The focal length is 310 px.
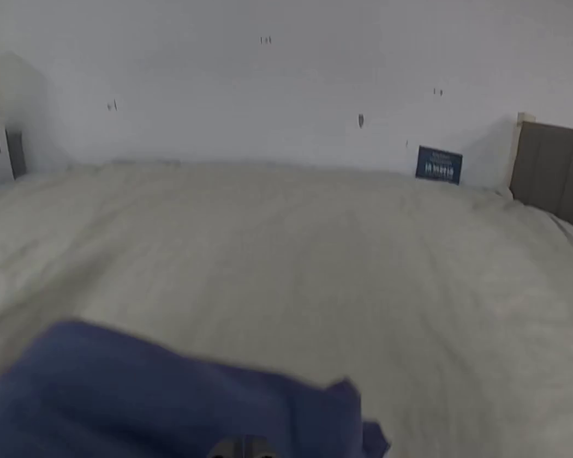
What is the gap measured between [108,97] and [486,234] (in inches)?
54.40

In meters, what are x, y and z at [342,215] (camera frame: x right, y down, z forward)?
(0.091, -0.024, 0.500)

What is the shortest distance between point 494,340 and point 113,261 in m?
0.407

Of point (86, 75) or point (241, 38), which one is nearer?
point (241, 38)

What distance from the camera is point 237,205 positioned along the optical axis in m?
0.523

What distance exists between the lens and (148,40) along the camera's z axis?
1.034 meters

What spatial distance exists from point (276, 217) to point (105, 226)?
0.868 ft

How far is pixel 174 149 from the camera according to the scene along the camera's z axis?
1.175m

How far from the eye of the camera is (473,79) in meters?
0.955

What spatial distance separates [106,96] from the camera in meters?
1.120

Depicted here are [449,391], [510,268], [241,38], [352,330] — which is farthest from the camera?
[241,38]

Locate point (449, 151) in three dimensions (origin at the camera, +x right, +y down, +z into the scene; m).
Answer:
(0.602, -0.314, 1.058)

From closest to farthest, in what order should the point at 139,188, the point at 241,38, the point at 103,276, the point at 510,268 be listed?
the point at 103,276 → the point at 510,268 → the point at 139,188 → the point at 241,38

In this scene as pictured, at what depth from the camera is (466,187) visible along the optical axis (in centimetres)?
98.4

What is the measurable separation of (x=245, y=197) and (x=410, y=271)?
0.339m

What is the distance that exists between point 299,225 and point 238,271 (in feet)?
0.506

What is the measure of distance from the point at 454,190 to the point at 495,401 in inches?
31.94

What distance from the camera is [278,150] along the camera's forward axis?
44.92 inches

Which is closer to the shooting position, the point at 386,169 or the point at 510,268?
the point at 510,268

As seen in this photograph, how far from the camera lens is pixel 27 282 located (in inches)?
10.63

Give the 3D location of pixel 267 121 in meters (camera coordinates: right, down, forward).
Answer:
(-0.062, -0.398, 1.109)

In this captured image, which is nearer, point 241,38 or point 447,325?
point 447,325

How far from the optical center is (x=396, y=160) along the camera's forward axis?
1.100 m
